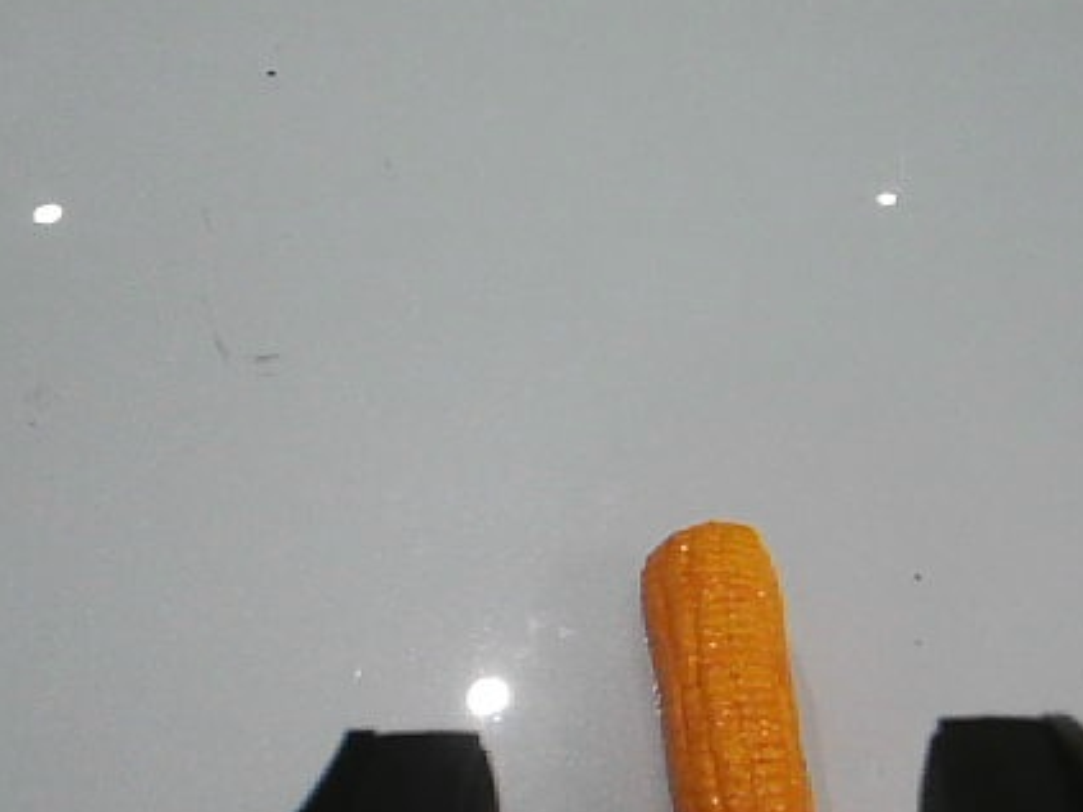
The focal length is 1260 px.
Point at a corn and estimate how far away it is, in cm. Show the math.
Position in the image: (715, 613)
Opposite edges: (668, 756), (800, 736)
Apparent size = sqrt((800 - 668)^2 + (756 - 736)^2) = 134 px
Actual size ≈ 3.8 cm
Distance from the camera = focal length * actual size / apparent size = 1260 * 3.8 / 134 = 35.7 cm
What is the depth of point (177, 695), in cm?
41.4
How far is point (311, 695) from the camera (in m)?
0.412
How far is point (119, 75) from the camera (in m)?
0.666
